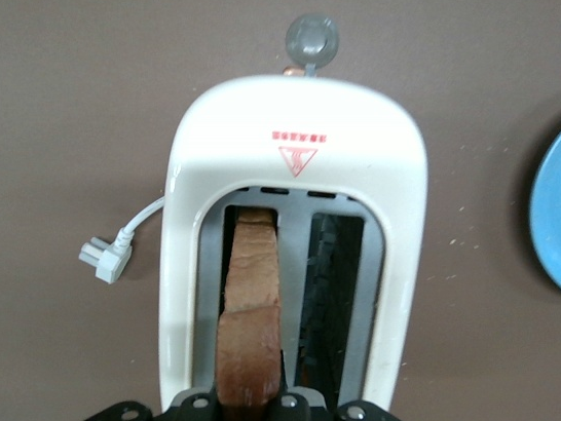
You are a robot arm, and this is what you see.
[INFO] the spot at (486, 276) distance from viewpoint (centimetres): 36
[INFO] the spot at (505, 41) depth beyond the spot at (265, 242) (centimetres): 14
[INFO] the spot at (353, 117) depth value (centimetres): 18
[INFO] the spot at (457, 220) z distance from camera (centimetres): 35
